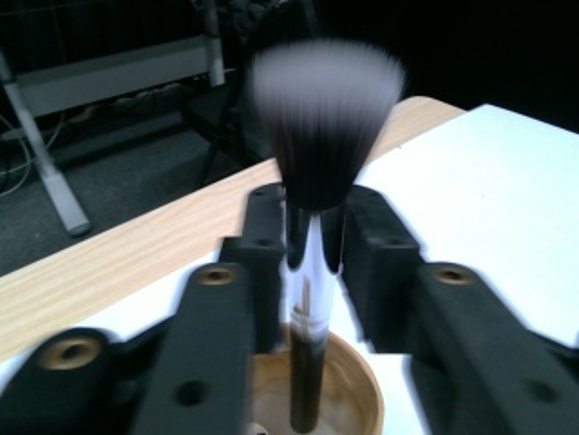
| nearer item, the surface at (502, 149) vs the surface at (360, 278) | The surface at (360, 278) |
| additional distance the surface at (449, 203) beyond the makeup brush @ (313, 225) | 26.7 cm |
| line length the surface at (391, 278) to the makeup brush @ (313, 225) | 2.3 cm |
| the surface at (502, 149) / the surface at (145, 207) distance | 119.8 cm |
| measured depth of the surface at (6, 107) | 143.9 cm |
| further back: the surface at (145, 207) or the surface at (391, 278) | The surface at (145, 207) |
| depth to the surface at (107, 46) | 149.5 cm |
